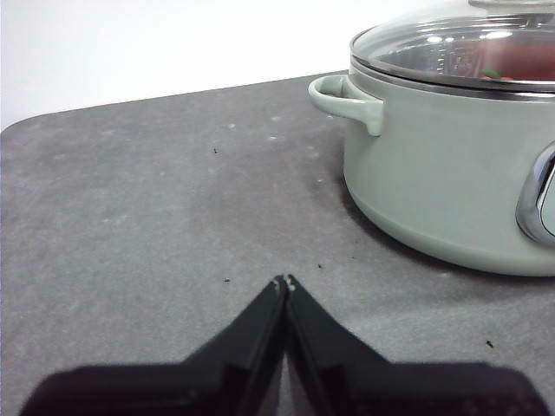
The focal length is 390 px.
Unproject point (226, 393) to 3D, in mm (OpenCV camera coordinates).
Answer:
(-8, 26, 55)

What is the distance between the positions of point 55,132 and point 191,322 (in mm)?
507

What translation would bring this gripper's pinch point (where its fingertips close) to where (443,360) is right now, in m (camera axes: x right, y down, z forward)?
(0.094, 0.063, 0.100)

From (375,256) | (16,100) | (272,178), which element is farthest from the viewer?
(16,100)

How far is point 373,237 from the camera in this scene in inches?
13.22

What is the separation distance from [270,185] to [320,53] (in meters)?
0.46

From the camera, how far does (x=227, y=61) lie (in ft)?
2.43

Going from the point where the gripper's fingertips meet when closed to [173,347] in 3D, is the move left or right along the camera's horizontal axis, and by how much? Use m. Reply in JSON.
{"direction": "left", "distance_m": 0.073}

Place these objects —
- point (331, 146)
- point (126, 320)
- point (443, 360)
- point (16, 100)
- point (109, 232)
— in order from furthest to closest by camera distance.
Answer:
point (16, 100), point (331, 146), point (109, 232), point (126, 320), point (443, 360)

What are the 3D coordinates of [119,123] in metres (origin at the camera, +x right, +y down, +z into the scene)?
(-0.265, -0.137, 0.637)

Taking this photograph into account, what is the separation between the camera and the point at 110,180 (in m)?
0.47

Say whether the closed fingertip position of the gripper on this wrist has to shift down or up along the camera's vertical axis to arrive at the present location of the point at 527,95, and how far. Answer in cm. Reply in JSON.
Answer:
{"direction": "up", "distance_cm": 8.5}

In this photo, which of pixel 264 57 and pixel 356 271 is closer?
pixel 356 271

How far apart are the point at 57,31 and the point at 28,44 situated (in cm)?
5.3

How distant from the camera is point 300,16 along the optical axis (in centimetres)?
73.0

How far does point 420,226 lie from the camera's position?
0.28 meters

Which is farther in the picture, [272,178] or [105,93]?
[105,93]

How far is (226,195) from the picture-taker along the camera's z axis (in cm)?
41.7

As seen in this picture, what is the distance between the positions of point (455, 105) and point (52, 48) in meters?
0.69

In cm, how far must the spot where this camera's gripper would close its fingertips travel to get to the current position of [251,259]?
19.7

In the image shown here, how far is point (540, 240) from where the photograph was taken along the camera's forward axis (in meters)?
0.24

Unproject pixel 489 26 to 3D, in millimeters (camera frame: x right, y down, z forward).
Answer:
(194, -172, 373)

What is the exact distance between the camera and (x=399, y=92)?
249 mm

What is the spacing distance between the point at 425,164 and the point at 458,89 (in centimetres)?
5.1

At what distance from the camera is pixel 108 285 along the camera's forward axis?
1.031 ft

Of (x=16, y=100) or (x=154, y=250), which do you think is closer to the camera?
(x=154, y=250)

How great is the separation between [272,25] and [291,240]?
0.53 m
